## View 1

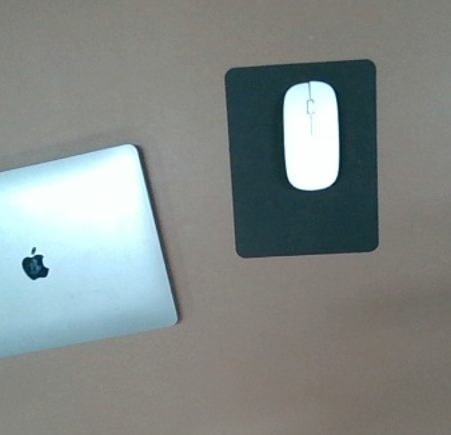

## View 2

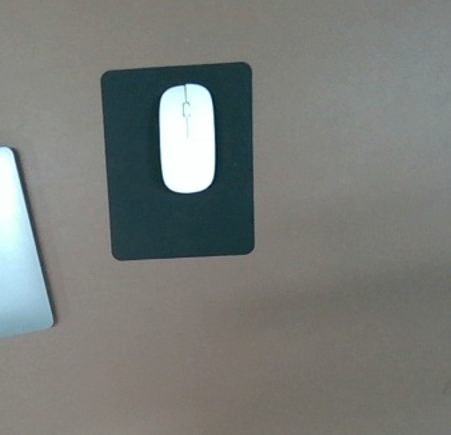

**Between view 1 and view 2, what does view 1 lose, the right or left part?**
right

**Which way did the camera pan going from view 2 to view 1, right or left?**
left

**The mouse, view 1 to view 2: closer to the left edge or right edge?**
left edge

